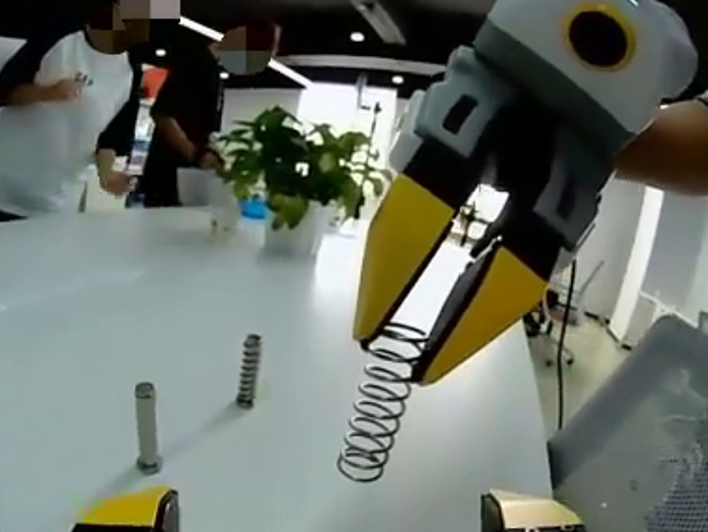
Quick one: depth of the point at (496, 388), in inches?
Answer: roughly 16.6 in
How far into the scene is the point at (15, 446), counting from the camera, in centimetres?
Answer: roughly 16.1 cm
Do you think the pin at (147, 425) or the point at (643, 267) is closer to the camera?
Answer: the pin at (147, 425)
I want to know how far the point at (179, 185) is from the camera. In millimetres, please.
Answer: roughly 1365 mm
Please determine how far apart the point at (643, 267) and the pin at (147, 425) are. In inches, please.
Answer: roughly 189.7 in
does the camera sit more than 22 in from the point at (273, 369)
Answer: no
